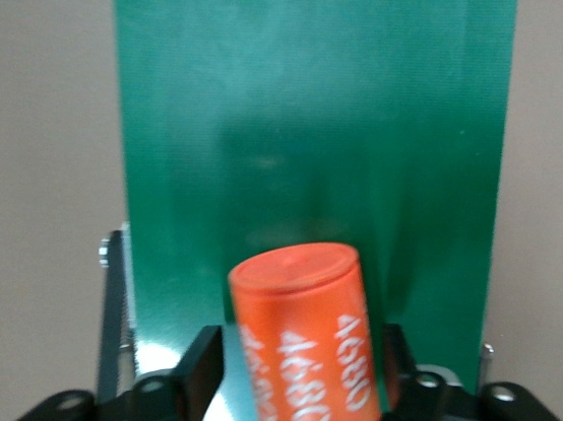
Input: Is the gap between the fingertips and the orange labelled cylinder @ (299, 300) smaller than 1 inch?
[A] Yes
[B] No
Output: B
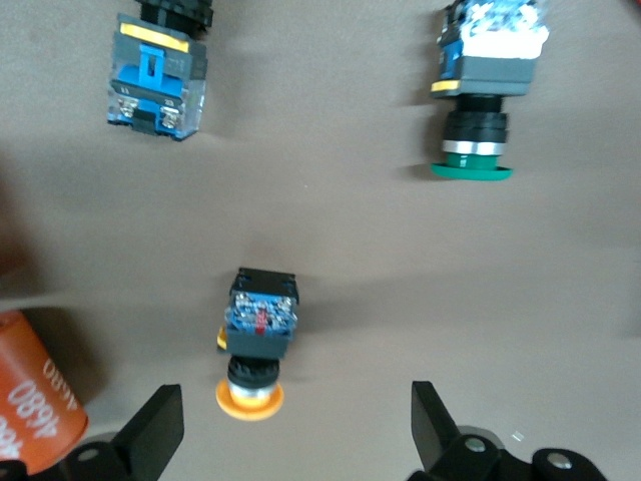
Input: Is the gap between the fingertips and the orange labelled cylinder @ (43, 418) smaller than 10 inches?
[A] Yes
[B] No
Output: A
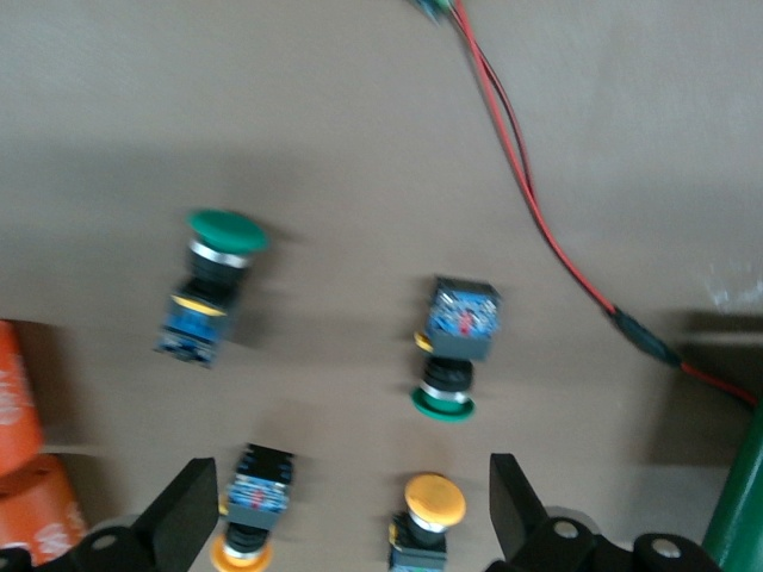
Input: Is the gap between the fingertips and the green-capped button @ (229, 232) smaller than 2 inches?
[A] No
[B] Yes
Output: A
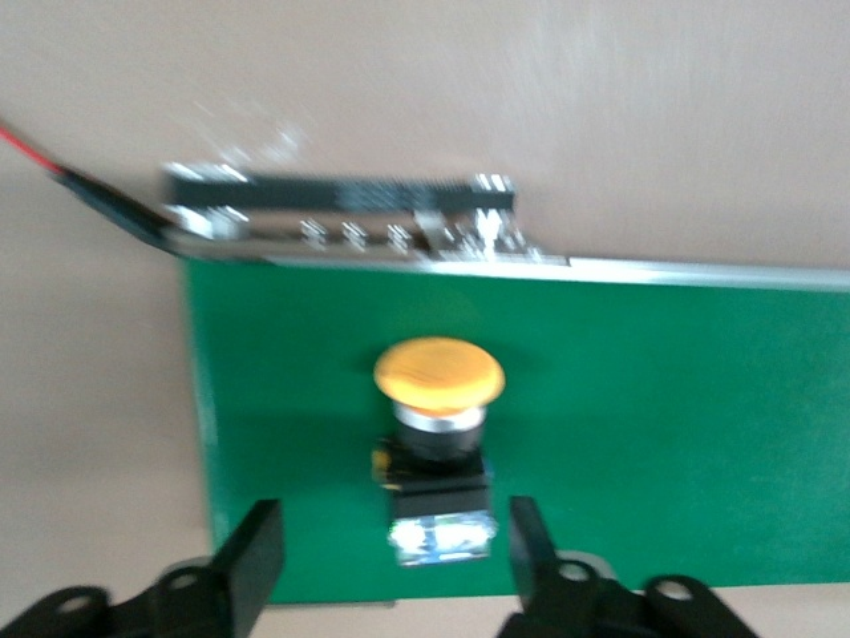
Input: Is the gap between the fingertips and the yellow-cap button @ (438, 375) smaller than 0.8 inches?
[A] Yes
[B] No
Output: B
